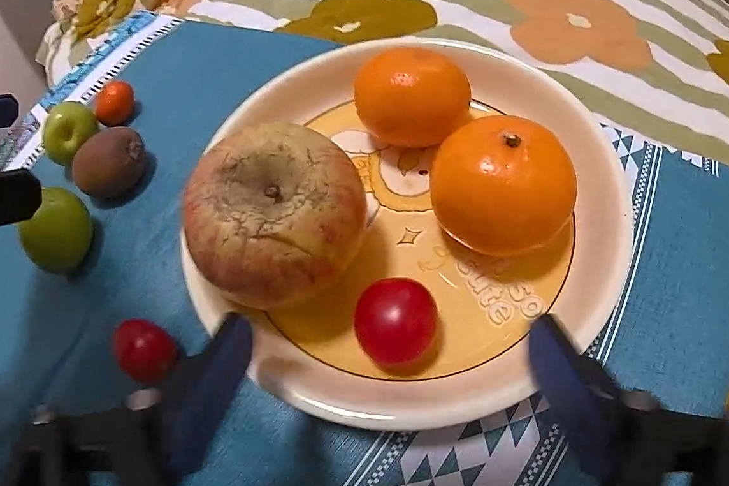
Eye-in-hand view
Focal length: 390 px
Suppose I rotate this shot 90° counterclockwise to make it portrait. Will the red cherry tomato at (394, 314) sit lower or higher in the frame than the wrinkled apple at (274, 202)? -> higher
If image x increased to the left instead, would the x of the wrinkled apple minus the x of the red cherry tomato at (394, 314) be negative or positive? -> positive
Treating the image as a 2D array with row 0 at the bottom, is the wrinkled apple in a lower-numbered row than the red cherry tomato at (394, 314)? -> no
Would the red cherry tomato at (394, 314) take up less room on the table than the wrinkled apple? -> yes
